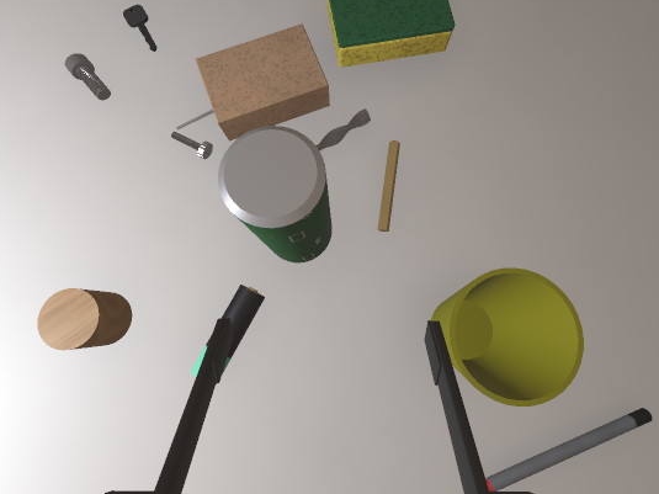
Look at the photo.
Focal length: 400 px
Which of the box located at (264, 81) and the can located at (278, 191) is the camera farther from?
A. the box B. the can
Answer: A
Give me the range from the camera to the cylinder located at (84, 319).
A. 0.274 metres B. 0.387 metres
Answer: A
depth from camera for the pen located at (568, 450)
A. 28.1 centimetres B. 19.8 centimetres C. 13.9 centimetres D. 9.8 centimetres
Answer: A
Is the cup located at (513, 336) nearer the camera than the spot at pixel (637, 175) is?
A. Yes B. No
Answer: A
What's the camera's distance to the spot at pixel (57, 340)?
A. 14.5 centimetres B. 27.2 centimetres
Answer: B
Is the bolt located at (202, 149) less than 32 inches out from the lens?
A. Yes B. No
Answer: A
